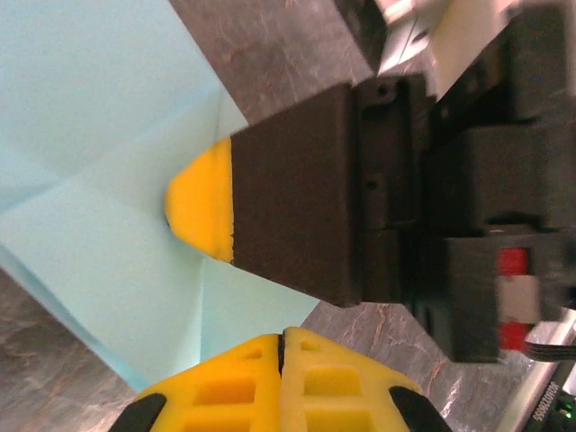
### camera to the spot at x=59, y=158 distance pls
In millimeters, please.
107 millimeters.

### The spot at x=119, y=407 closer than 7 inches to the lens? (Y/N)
Y.

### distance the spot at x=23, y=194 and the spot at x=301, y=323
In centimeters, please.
11 centimeters.

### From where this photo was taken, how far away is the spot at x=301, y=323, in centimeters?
16 centimeters.

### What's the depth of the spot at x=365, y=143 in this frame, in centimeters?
10 centimeters.

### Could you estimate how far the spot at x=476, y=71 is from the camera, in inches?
3 inches.

